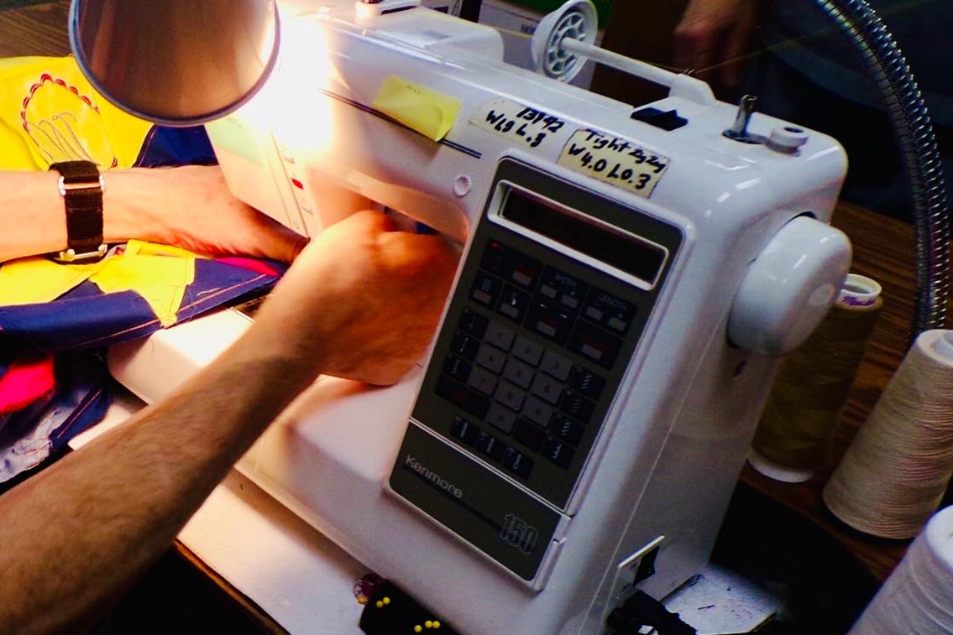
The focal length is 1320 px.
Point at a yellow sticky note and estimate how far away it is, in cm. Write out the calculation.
Location: (417, 106)
Opposite edges: (378, 91), (453, 122)
Span in the image = sqrt((453 - 378)^2 + (122 - 91)^2) = 81 px
True span ≈ 4.3 cm
Depth = focal length * true span / span in the image = 1320 * 4.3 / 81 = 70.1 cm
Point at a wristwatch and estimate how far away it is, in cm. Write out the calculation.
Location: (81, 210)
Opposite edges: (78, 161), (84, 262)
Span in the image = sqrt((84 - 78)^2 + (262 - 161)^2) = 101 px
True span ≈ 6.7 cm
Depth = focal length * true span / span in the image = 1320 * 6.7 / 101 = 87.6 cm
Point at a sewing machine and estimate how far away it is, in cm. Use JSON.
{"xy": [531, 320], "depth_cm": 64.4}
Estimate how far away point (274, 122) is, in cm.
77.4
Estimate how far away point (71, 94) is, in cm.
96.1
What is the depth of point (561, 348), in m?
0.635
